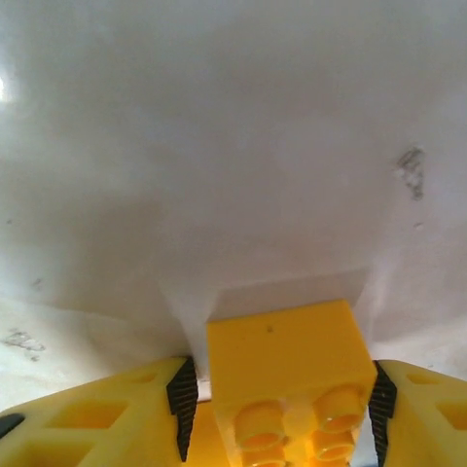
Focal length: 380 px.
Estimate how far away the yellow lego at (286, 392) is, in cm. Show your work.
Real span ~ 3.1 cm
Edge pixels: (213, 405), (375, 377)
Span in pixels = sqrt((375 - 213)**2 + (405 - 377)**2) = 164 px
Depth = focal length * real span / span in pixels = 380 * 3.1 / 164 = 7.2 cm
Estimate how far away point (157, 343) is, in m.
0.08
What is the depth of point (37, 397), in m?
0.09
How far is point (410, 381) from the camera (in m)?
0.08
